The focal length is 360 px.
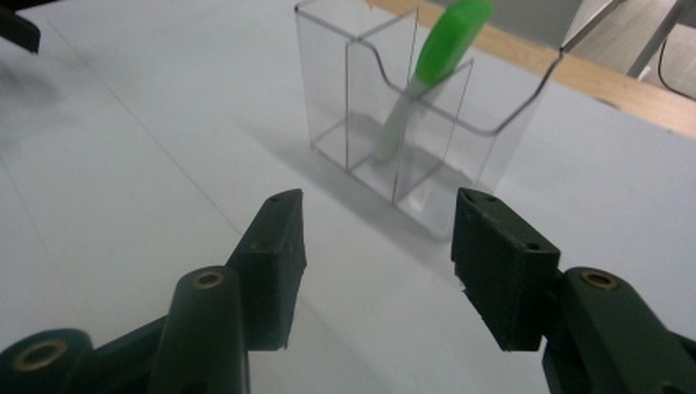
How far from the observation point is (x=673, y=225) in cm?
22.6

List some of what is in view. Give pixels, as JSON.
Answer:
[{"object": "clear organizer", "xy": [411, 123]}]

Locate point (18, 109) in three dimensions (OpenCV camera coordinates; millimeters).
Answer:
(-277, -74, 299)

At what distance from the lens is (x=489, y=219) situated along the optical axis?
0.272 feet

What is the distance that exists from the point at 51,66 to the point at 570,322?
0.45 meters

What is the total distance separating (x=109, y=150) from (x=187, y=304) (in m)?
0.26

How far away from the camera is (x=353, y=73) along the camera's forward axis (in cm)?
18.8

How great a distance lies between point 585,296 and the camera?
0.204ft

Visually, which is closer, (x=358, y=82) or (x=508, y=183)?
(x=358, y=82)

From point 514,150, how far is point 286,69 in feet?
0.70

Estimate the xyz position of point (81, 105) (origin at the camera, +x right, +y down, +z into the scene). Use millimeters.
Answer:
(-228, -78, 303)

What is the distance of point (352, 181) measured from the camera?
0.822ft

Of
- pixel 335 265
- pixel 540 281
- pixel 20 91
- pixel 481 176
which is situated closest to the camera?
pixel 540 281

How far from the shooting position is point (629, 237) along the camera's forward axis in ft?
0.72

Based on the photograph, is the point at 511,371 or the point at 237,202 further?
the point at 237,202

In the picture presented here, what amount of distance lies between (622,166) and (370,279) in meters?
0.21

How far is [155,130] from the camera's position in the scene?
283 mm

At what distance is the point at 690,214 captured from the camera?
232 millimetres
